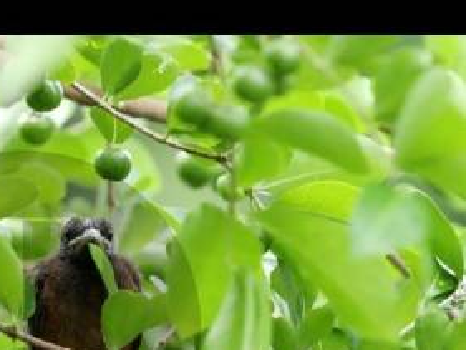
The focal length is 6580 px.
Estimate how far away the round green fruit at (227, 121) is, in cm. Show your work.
Edges: (207, 123), (248, 123)
Real size ≈ 2.2 cm
Size in the image = 248 - 207 = 41 px
Distance = focal length × real size / size in the image = 6580 × 2.2 / 41 = 353.1 cm
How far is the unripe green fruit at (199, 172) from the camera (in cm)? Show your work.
Edges: (176, 172), (216, 172)
Real size ≈ 2.2 cm
Size in the image = 216 - 176 = 40 px
Distance = focal length × real size / size in the image = 6580 × 2.2 / 40 = 361.9 cm
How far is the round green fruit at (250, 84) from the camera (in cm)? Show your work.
Edges: (231, 85), (274, 85)
Real size ≈ 2.2 cm
Size in the image = 274 - 231 = 43 px
Distance = focal length × real size / size in the image = 6580 × 2.2 / 43 = 336.7 cm
